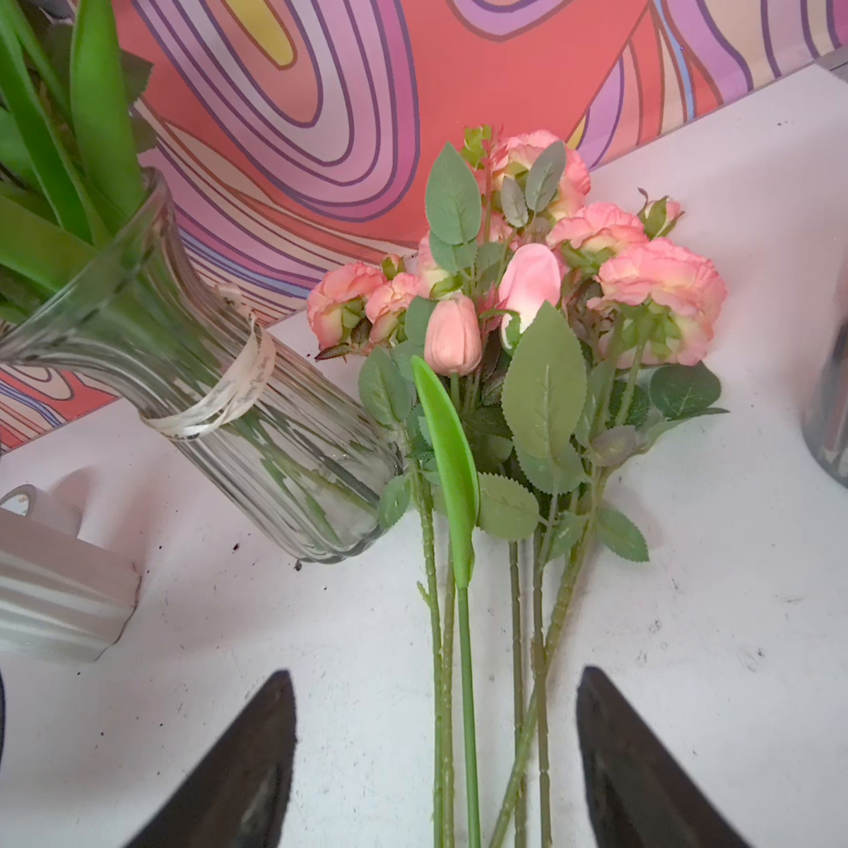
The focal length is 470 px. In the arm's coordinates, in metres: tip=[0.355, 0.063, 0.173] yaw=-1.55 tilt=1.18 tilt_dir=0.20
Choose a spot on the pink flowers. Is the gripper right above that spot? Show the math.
Pink flowers: at (518, 294)
Going straight down, the gripper lands at: (585, 770)
Offset right in the image ≈ 0.013 m, ignoring height (the point only appears left of the landing spot because of the viewpoint)
Offset up in the image ≈ 0.215 m
Image right, in the arm's axes = (cos(yaw), sin(yaw)) = (cos(-1.55), sin(-1.55)) = (0.021, -1.000)
Image up, in the arm's axes = (-sin(yaw), cos(yaw)) = (1.000, 0.021)
Move = offset right × image right + offset up × image up = 0.013 × (0.021, -1.000) + 0.215 × (1.000, 0.021) = (0.215, -0.008) m
Target = tip + move = (0.355, 0.063) + (0.215, -0.008) = (0.570, 0.055) m
Length of the move = √(0.215² + (-0.008)²) = 0.215 m
Lined up (within 0.02 m)? 0.215 ≥ 0.02, so no
